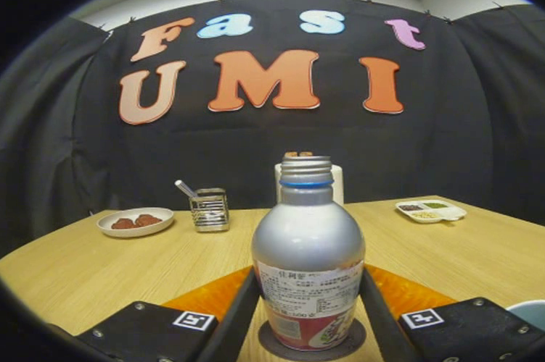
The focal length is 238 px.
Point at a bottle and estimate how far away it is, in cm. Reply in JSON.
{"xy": [308, 258], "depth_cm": 10.2}
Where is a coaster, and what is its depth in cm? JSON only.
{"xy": [311, 349], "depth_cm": 12.5}
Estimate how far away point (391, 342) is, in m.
0.066
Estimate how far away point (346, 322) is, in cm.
12.3
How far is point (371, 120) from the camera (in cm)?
72.0
